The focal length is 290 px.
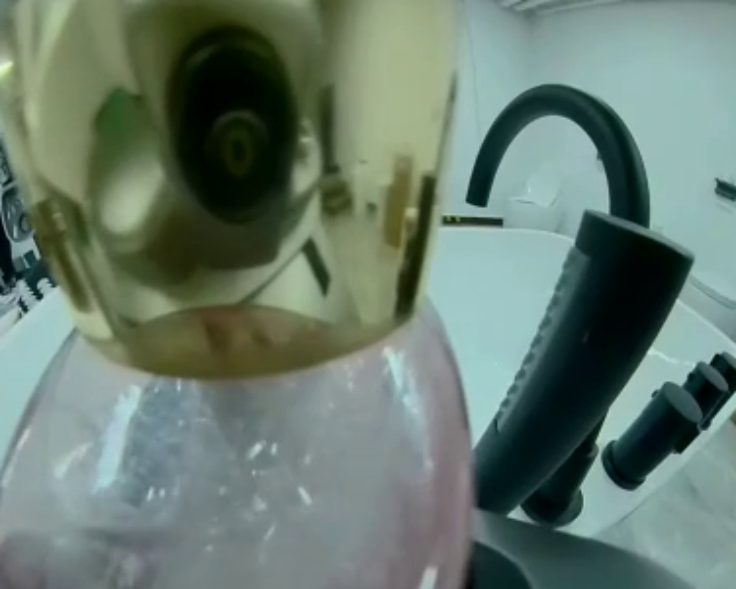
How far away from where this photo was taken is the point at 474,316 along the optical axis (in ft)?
2.901

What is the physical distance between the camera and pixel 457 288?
33.48 inches

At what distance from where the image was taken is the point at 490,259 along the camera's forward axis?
2.836ft

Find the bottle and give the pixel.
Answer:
[231, 576]

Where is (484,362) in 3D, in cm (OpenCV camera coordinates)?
(36.4, 20.0, 90.4)

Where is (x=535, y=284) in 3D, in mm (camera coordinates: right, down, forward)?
(512, -41, 901)

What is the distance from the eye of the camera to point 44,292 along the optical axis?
55.0cm

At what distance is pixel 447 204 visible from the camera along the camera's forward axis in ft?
10.469

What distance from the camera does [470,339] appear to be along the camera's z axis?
0.896m

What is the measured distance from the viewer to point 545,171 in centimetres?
279.4

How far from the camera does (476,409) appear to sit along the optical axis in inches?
31.23
